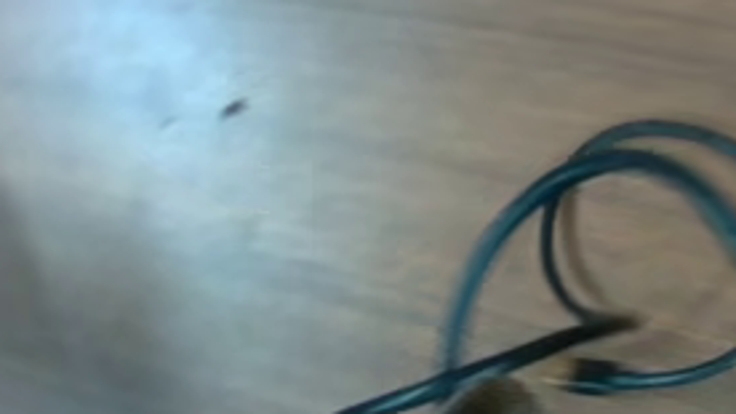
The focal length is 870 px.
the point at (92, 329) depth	0.419 m
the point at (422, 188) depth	0.377 m
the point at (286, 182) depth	0.396 m
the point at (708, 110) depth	0.345 m
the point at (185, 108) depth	0.414 m
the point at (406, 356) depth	0.372 m
